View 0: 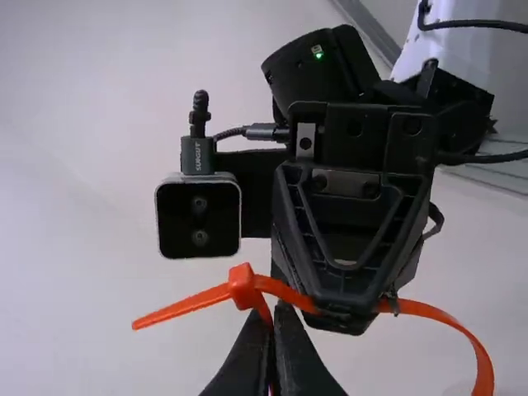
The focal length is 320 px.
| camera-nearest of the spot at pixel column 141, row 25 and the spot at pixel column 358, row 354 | the spot at pixel column 358, row 354 |
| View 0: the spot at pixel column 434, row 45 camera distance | 23.8 centimeters |
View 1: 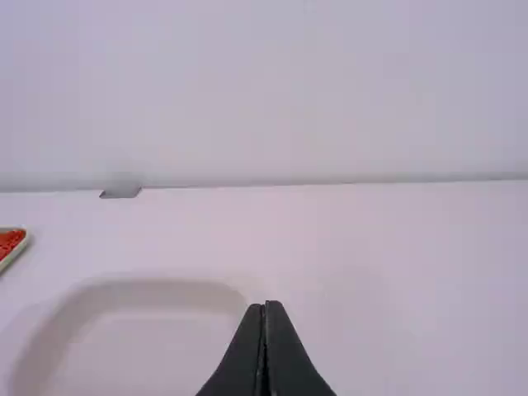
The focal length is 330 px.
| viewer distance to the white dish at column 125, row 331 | 31.4 centimeters |
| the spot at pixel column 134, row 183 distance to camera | 59.5 centimeters |
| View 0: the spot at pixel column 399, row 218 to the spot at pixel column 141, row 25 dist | 85.9 centimeters |
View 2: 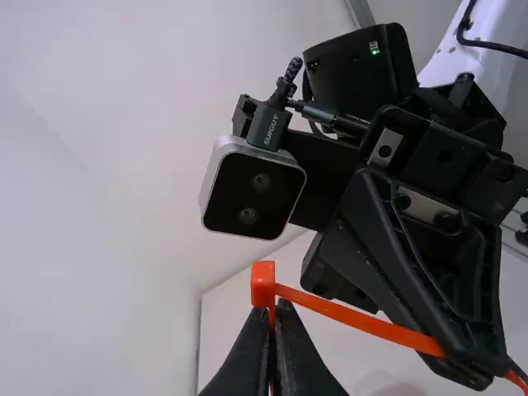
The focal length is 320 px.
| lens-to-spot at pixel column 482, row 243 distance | 12.4 centimeters |
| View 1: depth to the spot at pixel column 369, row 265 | 39.7 centimeters |
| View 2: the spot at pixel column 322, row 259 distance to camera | 16.0 centimeters |
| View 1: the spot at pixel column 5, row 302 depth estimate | 35.3 centimeters |
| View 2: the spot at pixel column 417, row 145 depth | 14.2 centimeters |
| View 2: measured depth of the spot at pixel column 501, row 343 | 8.4 centimeters |
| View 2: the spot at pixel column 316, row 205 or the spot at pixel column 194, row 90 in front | the spot at pixel column 316, row 205 |
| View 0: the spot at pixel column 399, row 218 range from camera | 11.6 centimeters |
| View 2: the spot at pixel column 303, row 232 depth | 99.3 centimeters |
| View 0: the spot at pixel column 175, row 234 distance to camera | 16.4 centimeters |
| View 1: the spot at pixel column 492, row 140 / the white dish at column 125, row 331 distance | 63.8 centimeters |
